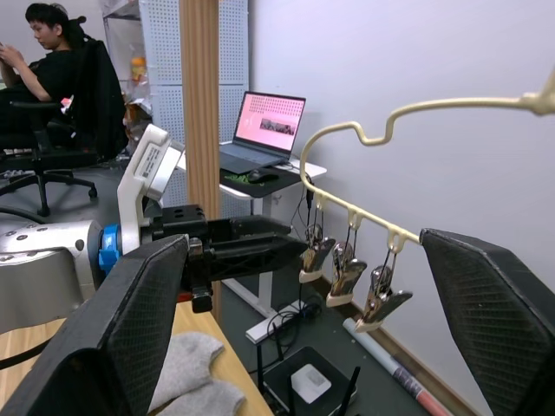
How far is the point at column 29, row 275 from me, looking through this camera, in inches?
7.1 inches.
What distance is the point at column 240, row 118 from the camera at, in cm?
143.9 centimetres.
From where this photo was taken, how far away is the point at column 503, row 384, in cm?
6.9 centimetres.
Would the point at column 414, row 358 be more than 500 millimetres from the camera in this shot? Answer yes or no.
Yes.
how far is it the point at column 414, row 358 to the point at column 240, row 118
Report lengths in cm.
110.8 centimetres.
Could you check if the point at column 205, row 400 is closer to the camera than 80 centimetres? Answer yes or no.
Yes.
